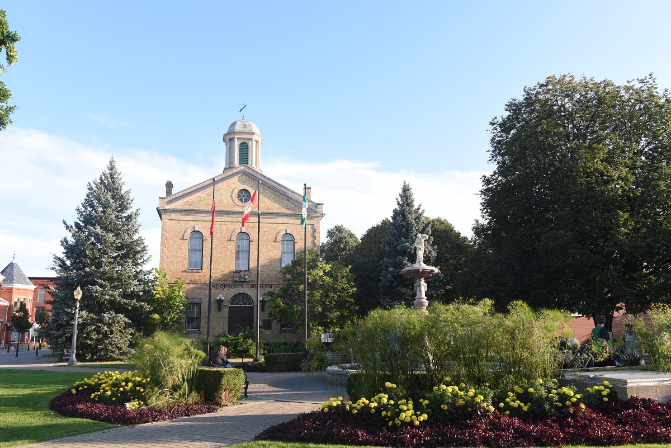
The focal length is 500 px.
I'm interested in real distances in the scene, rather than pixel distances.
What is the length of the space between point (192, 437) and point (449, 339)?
4.67 meters

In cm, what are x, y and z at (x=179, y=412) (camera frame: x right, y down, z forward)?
(-324, 390, 1040)

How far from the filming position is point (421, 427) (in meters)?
7.79

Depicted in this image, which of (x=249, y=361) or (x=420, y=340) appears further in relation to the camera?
(x=249, y=361)

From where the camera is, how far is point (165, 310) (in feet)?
100

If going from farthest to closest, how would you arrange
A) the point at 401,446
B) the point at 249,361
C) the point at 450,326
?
the point at 249,361, the point at 450,326, the point at 401,446

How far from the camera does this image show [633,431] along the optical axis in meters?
7.54

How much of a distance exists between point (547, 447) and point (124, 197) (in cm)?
2909

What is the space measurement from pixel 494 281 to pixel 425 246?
8.61 metres

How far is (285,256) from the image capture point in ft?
115

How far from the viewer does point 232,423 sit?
9547mm

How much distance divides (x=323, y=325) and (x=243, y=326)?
5645 millimetres

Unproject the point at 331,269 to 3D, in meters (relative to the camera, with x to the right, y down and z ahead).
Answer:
(-0.23, 2.93, 32.06)

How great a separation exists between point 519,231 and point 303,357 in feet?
42.5

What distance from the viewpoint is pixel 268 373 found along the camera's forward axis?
21.3 meters

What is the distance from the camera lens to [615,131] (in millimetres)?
24547

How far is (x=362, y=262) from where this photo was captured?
3800 centimetres

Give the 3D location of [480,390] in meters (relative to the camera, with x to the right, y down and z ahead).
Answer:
(2.39, 2.75, 8.30)

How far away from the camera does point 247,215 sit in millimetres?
27453

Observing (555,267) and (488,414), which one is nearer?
(488,414)

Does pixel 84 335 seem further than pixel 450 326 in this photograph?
Yes

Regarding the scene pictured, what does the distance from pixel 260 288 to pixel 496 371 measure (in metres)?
26.5

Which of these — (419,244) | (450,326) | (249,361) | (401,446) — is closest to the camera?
(401,446)
